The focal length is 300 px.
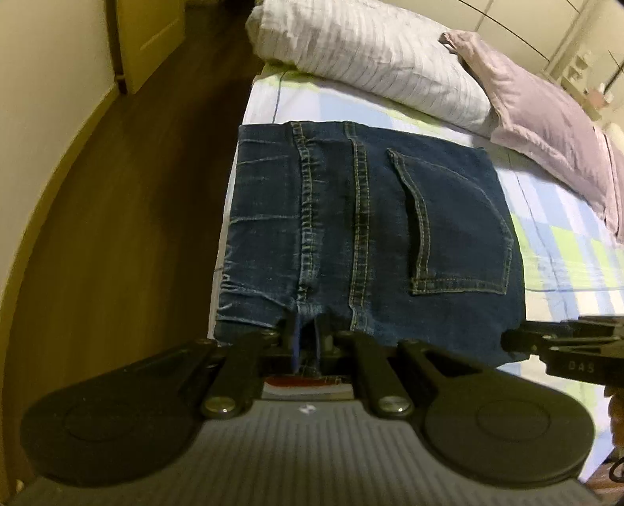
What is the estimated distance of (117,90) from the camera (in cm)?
105.4

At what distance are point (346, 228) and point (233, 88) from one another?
55.11 inches

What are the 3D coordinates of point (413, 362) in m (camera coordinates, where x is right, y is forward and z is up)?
(0.029, 0.078, -0.032)

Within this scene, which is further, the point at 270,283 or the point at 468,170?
the point at 468,170

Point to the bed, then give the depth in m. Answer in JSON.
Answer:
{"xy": [558, 241], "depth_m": 0.483}

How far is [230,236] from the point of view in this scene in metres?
0.168

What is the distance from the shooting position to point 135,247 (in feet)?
2.703

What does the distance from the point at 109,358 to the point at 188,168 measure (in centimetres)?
71.4

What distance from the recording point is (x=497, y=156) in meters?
0.576

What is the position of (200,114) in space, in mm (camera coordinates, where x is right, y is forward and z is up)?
(-491, 1143, 614)

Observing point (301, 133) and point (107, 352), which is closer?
point (301, 133)

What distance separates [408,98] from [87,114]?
125.9 cm

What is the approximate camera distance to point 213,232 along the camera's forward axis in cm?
91.0

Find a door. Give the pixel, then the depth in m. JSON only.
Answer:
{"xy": [147, 32], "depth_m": 0.992}

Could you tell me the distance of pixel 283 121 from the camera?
0.408 metres

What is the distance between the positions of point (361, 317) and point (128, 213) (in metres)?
0.984

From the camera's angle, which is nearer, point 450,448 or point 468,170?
point 450,448

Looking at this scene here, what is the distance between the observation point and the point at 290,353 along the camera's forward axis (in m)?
0.098

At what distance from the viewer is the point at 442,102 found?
20.03 inches
